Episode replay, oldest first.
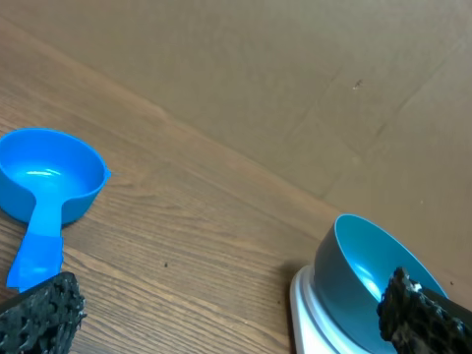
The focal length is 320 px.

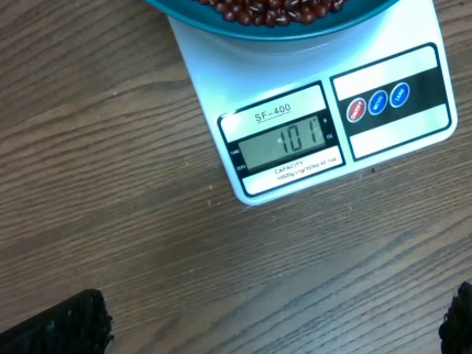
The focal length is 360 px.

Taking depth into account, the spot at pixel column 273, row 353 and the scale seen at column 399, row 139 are 18.1cm apart.
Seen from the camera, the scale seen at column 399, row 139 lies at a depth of 22.0cm.
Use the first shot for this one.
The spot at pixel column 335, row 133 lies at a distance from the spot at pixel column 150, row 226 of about 42.0cm.
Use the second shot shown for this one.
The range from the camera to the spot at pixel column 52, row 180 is 26.2cm.
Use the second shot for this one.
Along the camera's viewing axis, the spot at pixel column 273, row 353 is 26.4cm out.
